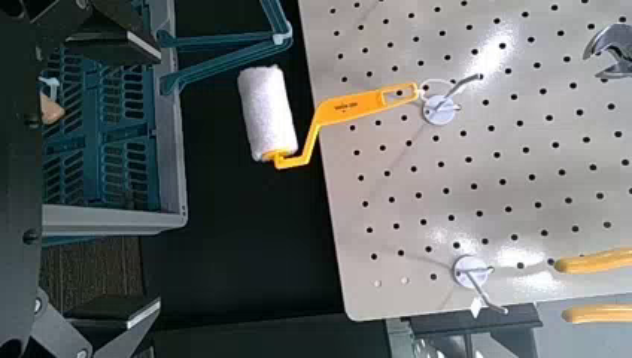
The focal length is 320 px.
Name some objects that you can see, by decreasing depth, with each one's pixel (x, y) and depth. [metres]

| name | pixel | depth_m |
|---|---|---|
| metal pegboard hook | [440, 111] | 0.346 |
| white pegboard | [534, 170] | 0.328 |
| metal pegboard hook | [470, 273] | 0.325 |
| yellow handled tool | [348, 108] | 0.297 |
| teal plastic crate | [103, 151] | 0.287 |
| yellow paint roller | [267, 115] | 0.281 |
| yellow handled tool | [614, 258] | 0.230 |

